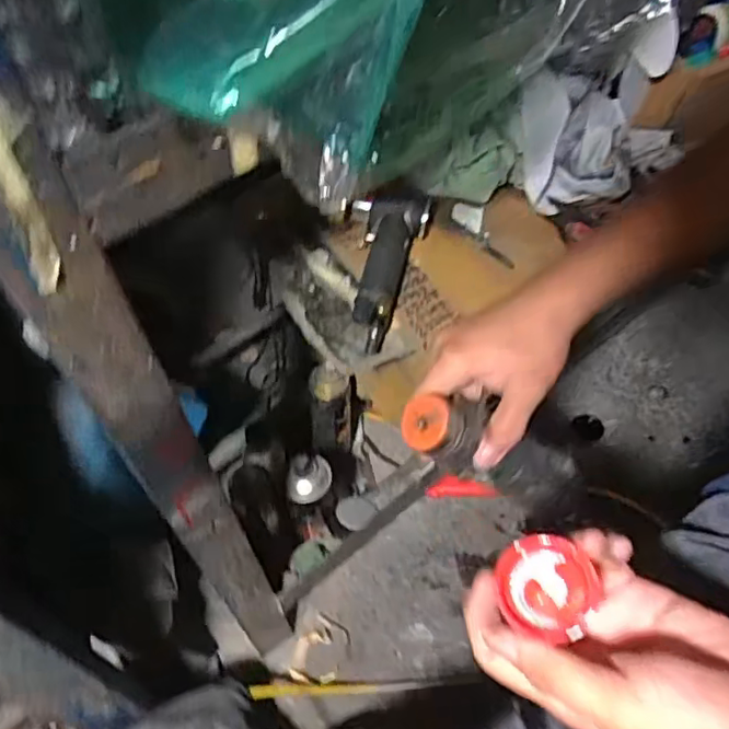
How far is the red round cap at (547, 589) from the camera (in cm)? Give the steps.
Opposite edges: (549, 533), (550, 645)
Real span across the view ≈ 5.3 cm
Span in the image = √((550 − 549)² + (645 − 533)²) = 112 px
Focal length ≈ 650 px
Distance = focal length × real span / span in the image = 650 × 5.3 / 112 = 30.8 cm
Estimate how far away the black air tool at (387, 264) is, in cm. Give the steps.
Opposite edges: (423, 196), (365, 352)
Real span across the view ≈ 16.6 cm
Span in the image = √((423 − 365)² + (352 − 196)²) = 166 px
Distance = focal length × real span / span in the image = 650 × 16.6 / 166 = 65.0 cm
